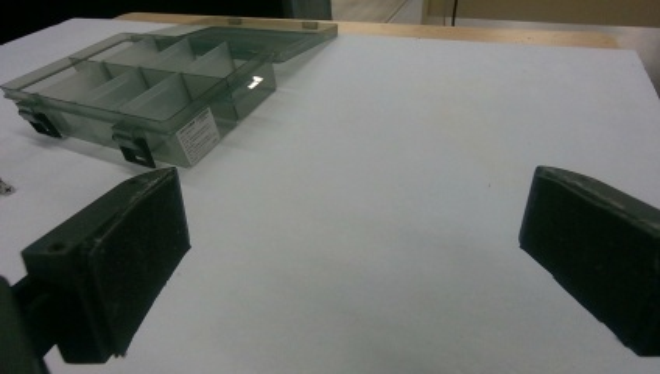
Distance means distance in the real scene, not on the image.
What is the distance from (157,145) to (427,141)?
190 millimetres

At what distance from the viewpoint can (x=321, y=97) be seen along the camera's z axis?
304 millimetres

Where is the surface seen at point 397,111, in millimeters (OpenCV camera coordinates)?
(55, -61, 274)

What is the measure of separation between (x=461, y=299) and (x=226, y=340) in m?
0.108

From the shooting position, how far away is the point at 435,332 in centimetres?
14.5

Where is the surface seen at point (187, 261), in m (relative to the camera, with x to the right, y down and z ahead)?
(-0.079, 0.041, 0.188)

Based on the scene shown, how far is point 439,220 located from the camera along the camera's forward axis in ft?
0.618

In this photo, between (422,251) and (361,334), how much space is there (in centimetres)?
5.3

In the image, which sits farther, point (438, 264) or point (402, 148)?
point (402, 148)

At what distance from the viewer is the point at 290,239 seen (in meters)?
0.190

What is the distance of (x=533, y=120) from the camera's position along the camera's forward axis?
0.239 meters

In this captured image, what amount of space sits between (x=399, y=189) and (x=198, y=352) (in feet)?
0.451

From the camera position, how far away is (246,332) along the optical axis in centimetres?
15.4

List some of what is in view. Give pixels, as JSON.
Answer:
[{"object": "box", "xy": [154, 86]}]

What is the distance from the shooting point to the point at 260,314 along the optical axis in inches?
6.30

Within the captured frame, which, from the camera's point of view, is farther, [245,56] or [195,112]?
[245,56]

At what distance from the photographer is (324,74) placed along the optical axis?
339 mm

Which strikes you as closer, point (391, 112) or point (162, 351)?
point (162, 351)
